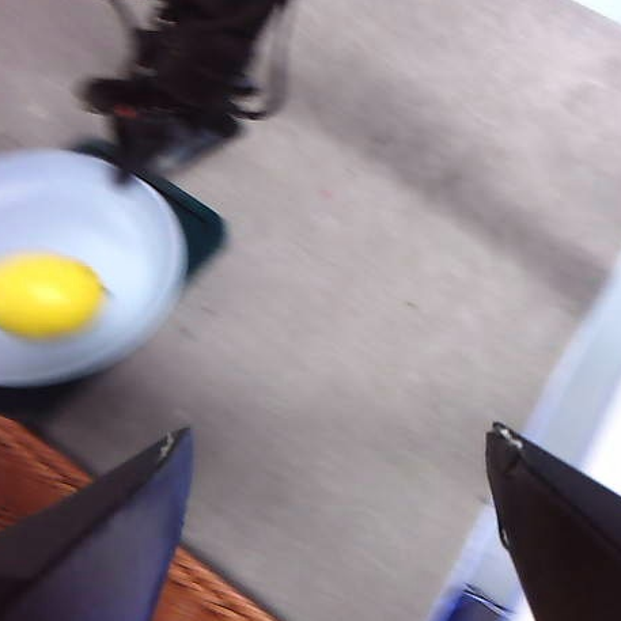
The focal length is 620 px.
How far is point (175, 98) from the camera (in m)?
0.471
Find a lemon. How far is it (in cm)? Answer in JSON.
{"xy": [37, 294], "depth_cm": 42.0}
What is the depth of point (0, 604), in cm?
5.4
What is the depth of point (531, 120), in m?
0.657
